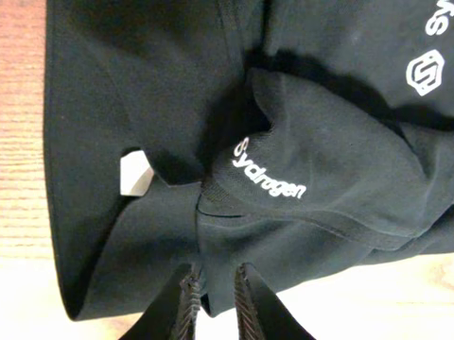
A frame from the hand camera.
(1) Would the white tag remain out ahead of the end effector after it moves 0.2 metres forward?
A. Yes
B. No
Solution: B
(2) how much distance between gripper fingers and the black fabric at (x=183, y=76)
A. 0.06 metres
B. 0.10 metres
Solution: B
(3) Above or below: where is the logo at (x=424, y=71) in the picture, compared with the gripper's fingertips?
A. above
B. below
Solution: A
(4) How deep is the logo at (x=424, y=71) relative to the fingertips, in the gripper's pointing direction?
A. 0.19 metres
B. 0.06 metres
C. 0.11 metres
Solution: C
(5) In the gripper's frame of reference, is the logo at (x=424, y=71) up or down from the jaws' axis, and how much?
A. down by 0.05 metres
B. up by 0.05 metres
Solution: B
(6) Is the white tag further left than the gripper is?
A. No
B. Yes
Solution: B
